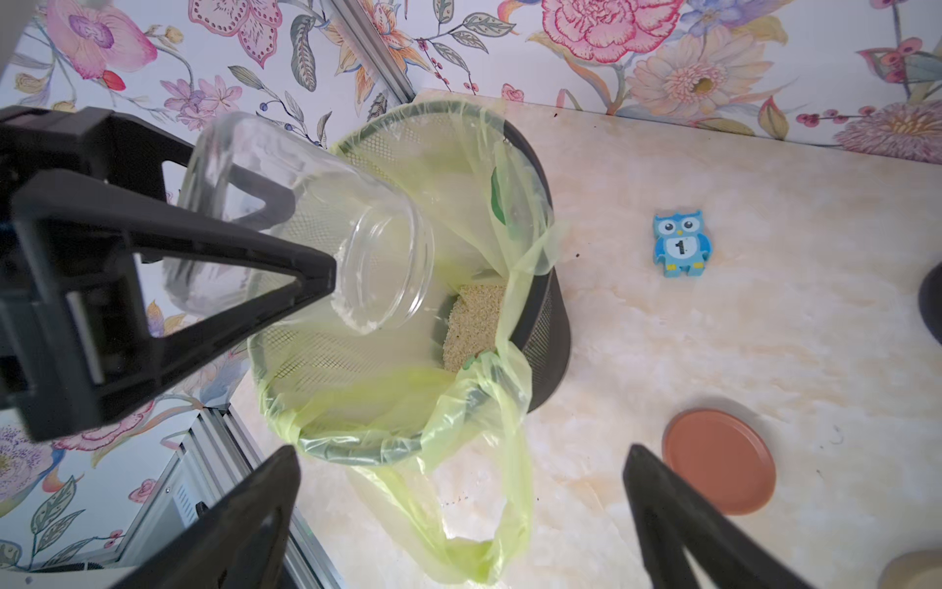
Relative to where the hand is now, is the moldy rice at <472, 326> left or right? Pretty sure it's right.
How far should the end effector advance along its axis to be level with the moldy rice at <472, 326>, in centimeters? Roughly 29 centimeters.
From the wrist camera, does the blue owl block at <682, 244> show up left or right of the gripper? That's right.
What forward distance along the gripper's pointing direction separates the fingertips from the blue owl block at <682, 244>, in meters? The blue owl block at <682, 244>: 0.29 meters.
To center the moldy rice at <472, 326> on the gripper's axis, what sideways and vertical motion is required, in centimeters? In the gripper's frame, pointing the fingers straight at the moldy rice at <472, 326> calls for a shift of 1 centimeter right and 15 centimeters down.
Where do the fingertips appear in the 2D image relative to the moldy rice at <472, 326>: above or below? The fingertips appear below the moldy rice at <472, 326> in the 2D image.
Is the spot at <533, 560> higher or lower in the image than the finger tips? In the image, the spot at <533, 560> appears lower than the finger tips.
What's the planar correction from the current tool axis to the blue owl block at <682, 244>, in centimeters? Move the gripper 25 centimeters right and 4 centimeters down.
